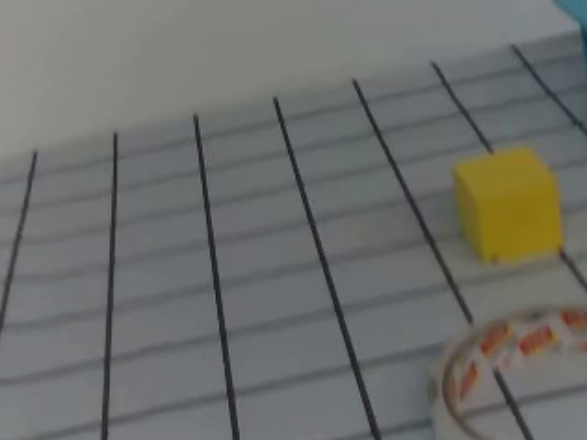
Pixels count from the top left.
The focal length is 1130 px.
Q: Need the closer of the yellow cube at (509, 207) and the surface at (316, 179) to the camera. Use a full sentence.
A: Out of the yellow cube at (509, 207) and the surface at (316, 179), closest to the camera is the yellow cube at (509, 207).
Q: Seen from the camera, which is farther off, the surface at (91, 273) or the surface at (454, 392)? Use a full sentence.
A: Of the two, the surface at (91, 273) and the surface at (454, 392), the farther is the surface at (91, 273).
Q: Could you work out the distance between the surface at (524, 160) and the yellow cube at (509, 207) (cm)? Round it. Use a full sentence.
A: distance from the surface at (524, 160) to the yellow cube at (509, 207) is roughly 3 cm
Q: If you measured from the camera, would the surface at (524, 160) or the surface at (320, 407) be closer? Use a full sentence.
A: Of the surface at (524, 160) and the surface at (320, 407), the camera is closer to the surface at (320, 407).
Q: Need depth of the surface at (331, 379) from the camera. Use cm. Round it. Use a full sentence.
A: The camera sees the surface at (331, 379) at a depth of 45 cm.
